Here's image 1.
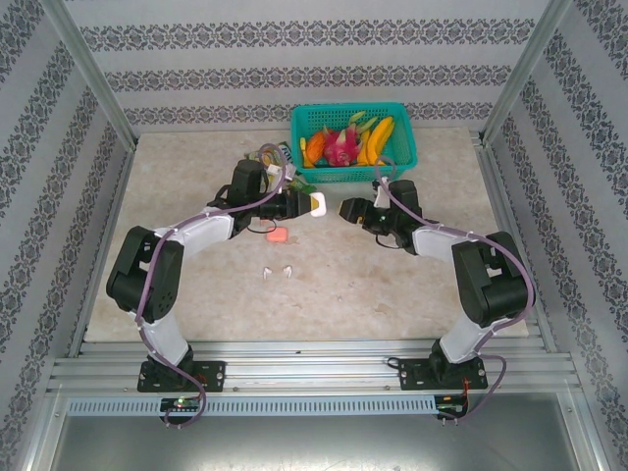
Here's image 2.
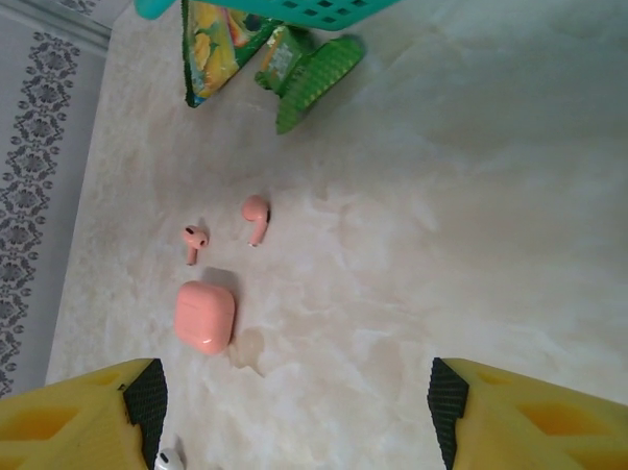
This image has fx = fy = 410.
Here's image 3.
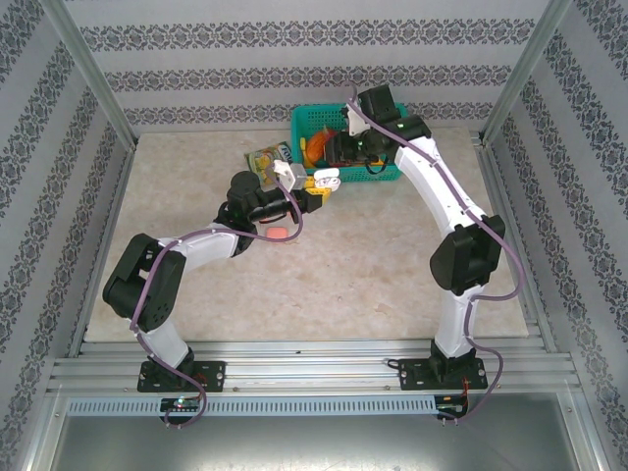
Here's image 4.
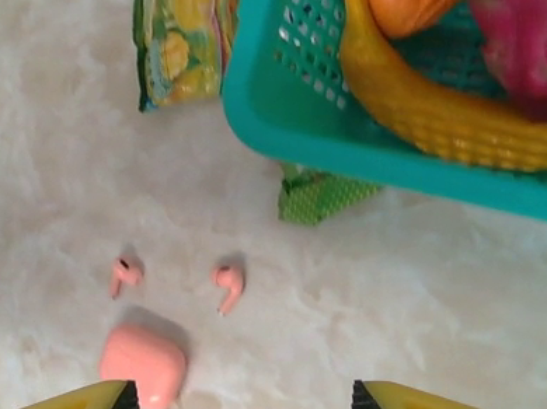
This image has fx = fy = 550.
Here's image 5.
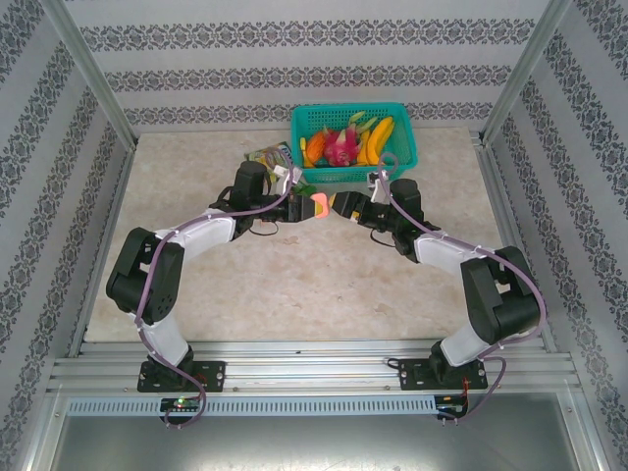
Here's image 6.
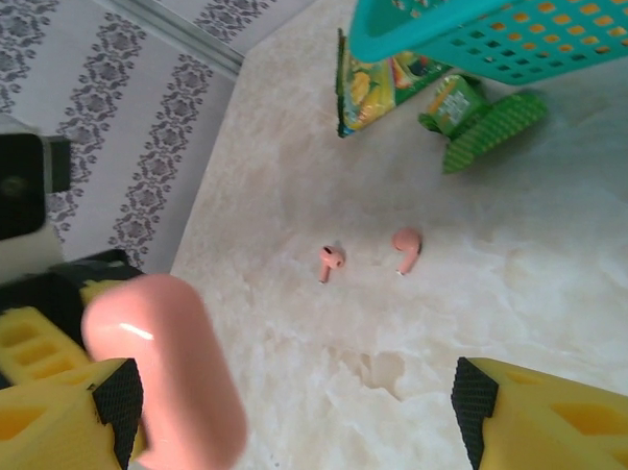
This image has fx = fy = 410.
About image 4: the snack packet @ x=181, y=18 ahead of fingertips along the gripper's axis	323 millimetres
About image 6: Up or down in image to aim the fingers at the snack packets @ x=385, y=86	up
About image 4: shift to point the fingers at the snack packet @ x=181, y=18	left 41 millimetres; up 20 millimetres
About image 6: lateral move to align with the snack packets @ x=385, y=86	right 74 millimetres
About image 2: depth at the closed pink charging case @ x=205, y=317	264 millimetres
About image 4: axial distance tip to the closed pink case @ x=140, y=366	201 millimetres
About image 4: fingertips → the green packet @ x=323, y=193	237 millimetres
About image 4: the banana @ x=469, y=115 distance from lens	280 millimetres
